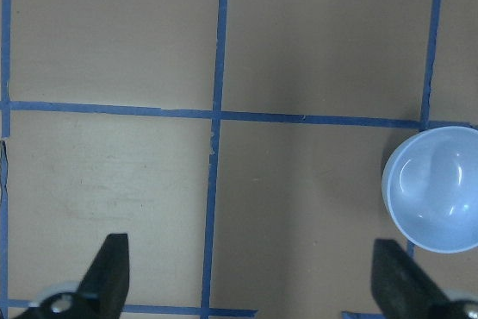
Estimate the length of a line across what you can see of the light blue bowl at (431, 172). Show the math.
True size ≈ 12.8 cm
Edges: (430, 130), (430, 250)
Size in pixels = 250 − 130 = 120 px
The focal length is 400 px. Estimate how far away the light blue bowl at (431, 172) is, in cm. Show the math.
Depth = focal length × true size ÷ size in pixels = 400 × 12.8 ÷ 120 = 42.7 cm
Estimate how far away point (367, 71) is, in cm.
46.1
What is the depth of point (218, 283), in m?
0.484
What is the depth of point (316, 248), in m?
0.480
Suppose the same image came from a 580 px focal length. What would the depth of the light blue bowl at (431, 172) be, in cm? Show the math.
Depth = focal length × true size ÷ size in pixels = 580 × 12.8 ÷ 120 = 61.9 cm
